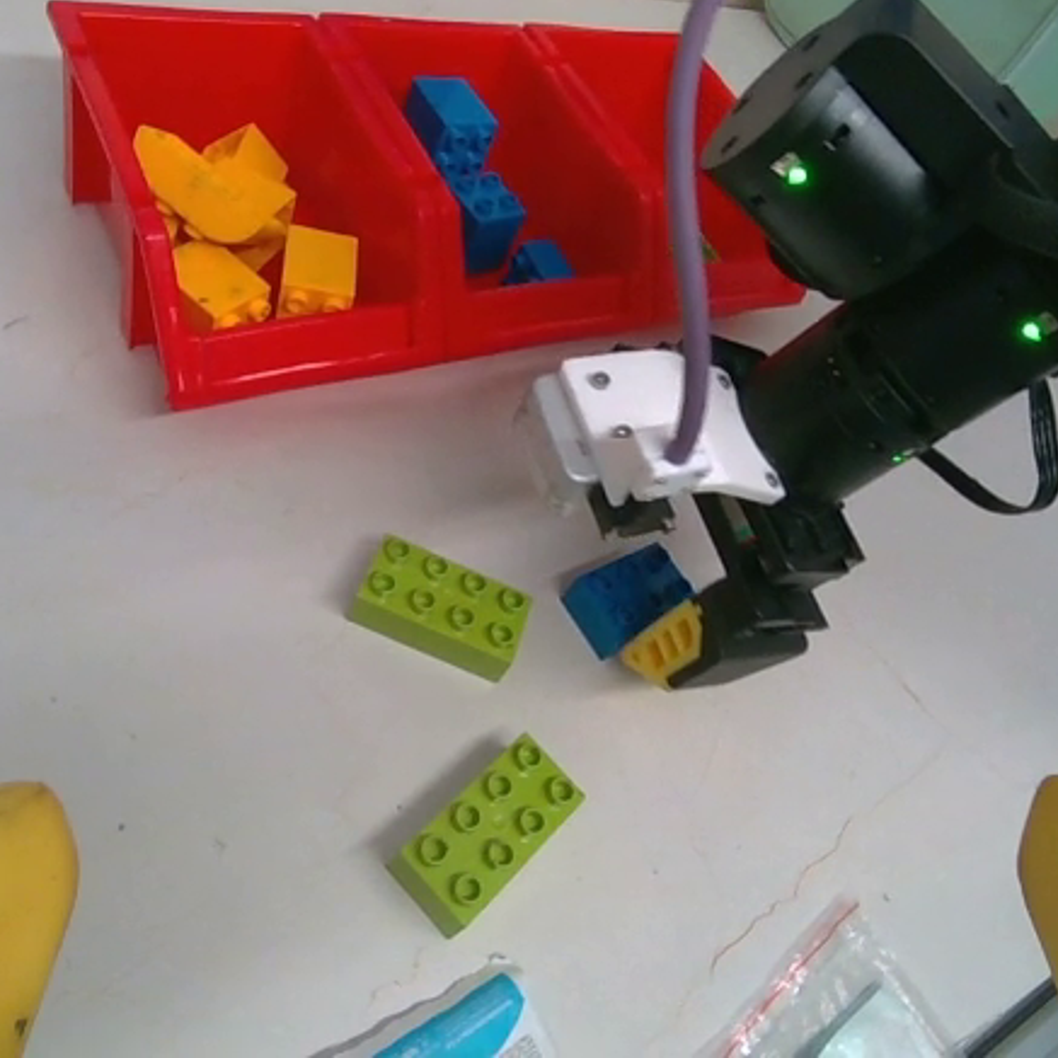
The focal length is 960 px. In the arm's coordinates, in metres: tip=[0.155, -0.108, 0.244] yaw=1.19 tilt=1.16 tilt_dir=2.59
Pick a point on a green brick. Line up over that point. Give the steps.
Green brick: pixel (475, 846)
Going straight down, the gripper lands: below the image
Error right in the image: about 0.059 m
Error up in the image: about 0.069 m
Image right, in the arm's axes = (cos(yaw), sin(yaw)) = (cos(1.19), sin(1.19)) = (0.372, 0.928)
Image up, in the arm's axes = (-sin(yaw), cos(yaw)) = (-0.928, 0.372)
Move = error right * image right + error up * image up = 0.059 * (0.372, 0.928) + 0.069 * (-0.928, 0.372) = (-0.042, 0.080) m
New position = tip + move = (0.155, -0.108) + (-0.042, 0.080) = (0.113, -0.028) m
Distance to move = sqrt((-0.042)^2 + 0.080^2) = 0.090 m
Lined up already (within 0.02 m)? 0.090 >= 0.02, so no
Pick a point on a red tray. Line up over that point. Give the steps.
Red tray: pixel (185, 71)
Going straight down, the gripper lands: below the image
Error right in the image: about -0.106 m
Error up in the image: about 0.384 m
Image right, in the arm's axes = (cos(yaw), sin(yaw)) = (cos(1.19), sin(1.19)) = (0.372, 0.928)
Image up, in the arm's axes = (-sin(yaw), cos(yaw)) = (-0.928, 0.372)
Move = error right * image right + error up * image up = -0.106 * (0.372, 0.928) + 0.384 * (-0.928, 0.372) = (-0.396, 0.044) m
New position = tip + move = (0.155, -0.108) + (-0.396, 0.044) = (-0.241, -0.064) m
Distance to move = sqrt((-0.396)^2 + 0.044^2) = 0.398 m
Lined up already (within 0.02 m)? 0.398 >= 0.02, so no
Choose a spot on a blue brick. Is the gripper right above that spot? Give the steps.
Blue brick: pixel (616, 599)
Going straight down, the gripper lands: below the image
Error right in the image: about 0.115 m
Error up in the image: about 0.174 m
Image right, in the arm's axes = (cos(yaw), sin(yaw)) = (cos(1.19), sin(1.19)) = (0.372, 0.928)
Image up, in the arm's axes = (-sin(yaw), cos(yaw)) = (-0.928, 0.372)
Move = error right * image right + error up * image up = 0.115 * (0.372, 0.928) + 0.174 * (-0.928, 0.372) = (-0.119, 0.171) m
New position = tip + move = (0.155, -0.108) + (-0.119, 0.171) = (0.036, 0.063) m
Distance to move = sqrt((-0.119)^2 + 0.171^2) = 0.208 m
Lined up (within 0.02 m)? 0.208 >= 0.02, so no
